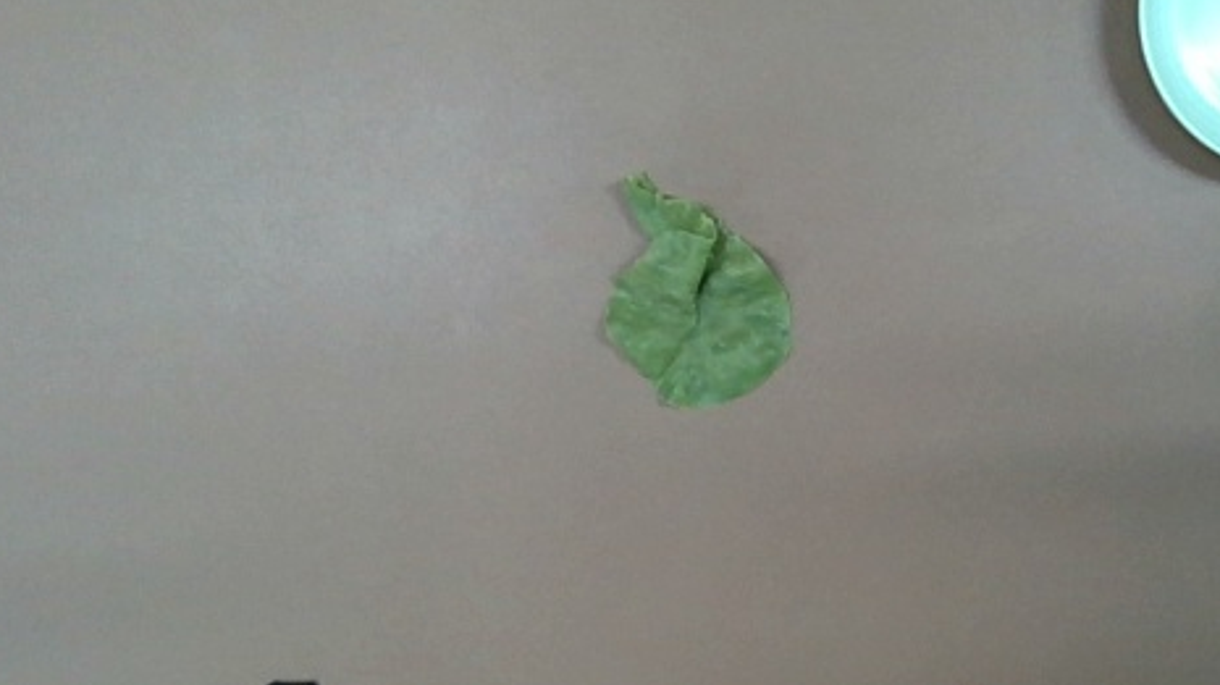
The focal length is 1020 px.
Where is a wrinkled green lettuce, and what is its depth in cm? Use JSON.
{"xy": [699, 308], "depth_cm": 62.9}
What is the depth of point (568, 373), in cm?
63.9
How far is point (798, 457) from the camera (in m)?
0.640
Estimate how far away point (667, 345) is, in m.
0.632
